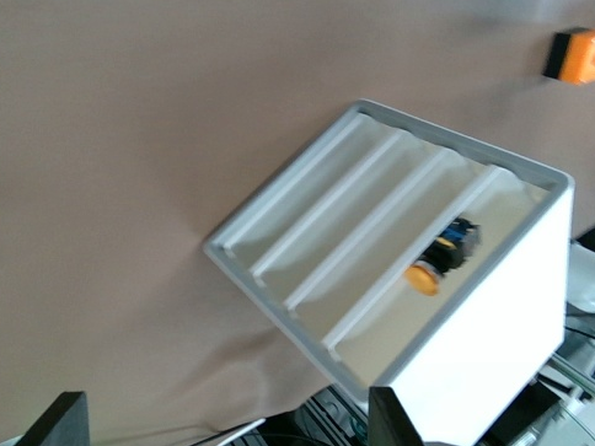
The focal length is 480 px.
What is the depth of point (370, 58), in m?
0.60
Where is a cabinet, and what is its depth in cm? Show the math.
Pixel: (478, 326)
Edge pixels: (317, 365), (524, 157)
Size in the image = √((524 − 317)² + (365 − 157)²) = 293 px
Real size ≈ 28.4 cm
Depth = focal length × real size / size in the image = 480 × 28.4 / 293 = 46.5 cm
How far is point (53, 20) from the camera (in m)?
0.39
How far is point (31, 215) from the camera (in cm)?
45.7
